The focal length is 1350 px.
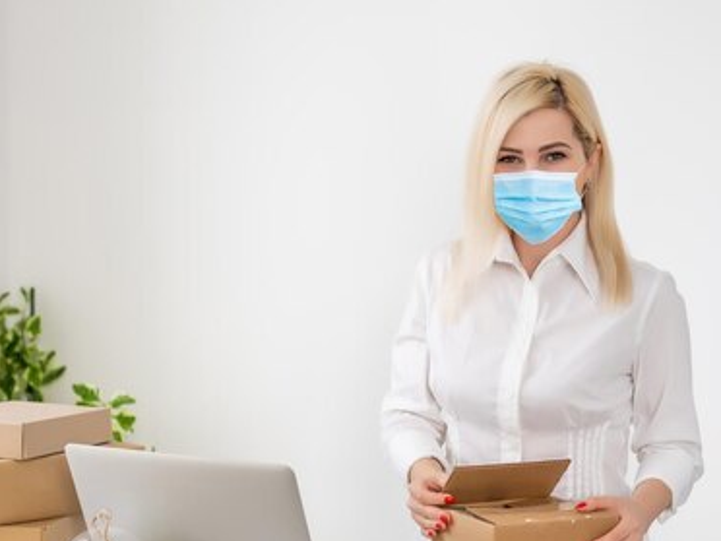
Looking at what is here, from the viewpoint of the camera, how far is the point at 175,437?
370 cm

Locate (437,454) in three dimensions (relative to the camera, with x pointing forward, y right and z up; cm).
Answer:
(238, 14, -33)

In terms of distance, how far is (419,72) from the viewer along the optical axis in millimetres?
3446

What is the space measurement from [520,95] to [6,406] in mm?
1031

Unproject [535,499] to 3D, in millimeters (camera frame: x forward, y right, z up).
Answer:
(1998, 261, -341)

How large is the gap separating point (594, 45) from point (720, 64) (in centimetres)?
31

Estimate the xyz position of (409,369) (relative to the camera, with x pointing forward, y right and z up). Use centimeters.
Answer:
(247, 9, -18)

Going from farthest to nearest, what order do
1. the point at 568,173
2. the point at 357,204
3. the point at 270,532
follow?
the point at 357,204
the point at 568,173
the point at 270,532

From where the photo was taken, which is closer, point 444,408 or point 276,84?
point 444,408

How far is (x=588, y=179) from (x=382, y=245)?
3.76 feet

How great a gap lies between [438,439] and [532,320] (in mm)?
286

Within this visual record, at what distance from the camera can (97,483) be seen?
199 centimetres

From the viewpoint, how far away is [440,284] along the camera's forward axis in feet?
8.17

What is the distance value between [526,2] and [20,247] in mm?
1562

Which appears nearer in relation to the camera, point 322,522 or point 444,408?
point 444,408

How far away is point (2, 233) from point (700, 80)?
193cm

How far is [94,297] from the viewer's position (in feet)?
12.4

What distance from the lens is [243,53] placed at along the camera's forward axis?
361 cm

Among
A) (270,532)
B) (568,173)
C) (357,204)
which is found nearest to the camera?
(270,532)

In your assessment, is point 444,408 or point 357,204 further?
point 357,204

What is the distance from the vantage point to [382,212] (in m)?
3.49

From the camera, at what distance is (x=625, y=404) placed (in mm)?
2392

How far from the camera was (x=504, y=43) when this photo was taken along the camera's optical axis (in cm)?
337
